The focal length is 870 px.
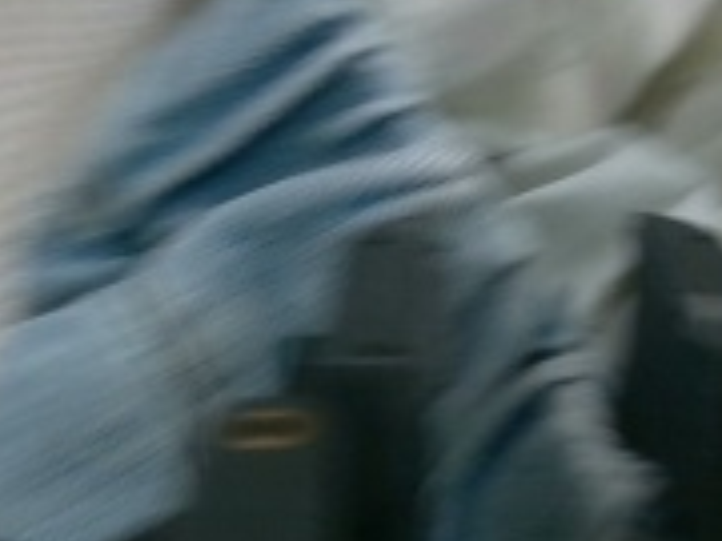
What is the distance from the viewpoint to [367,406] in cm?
7.7

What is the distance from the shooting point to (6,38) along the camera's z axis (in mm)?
203

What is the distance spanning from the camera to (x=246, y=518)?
0.201ft

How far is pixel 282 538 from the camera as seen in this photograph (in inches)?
2.35

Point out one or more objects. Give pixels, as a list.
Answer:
- denim shorts [511, 410]
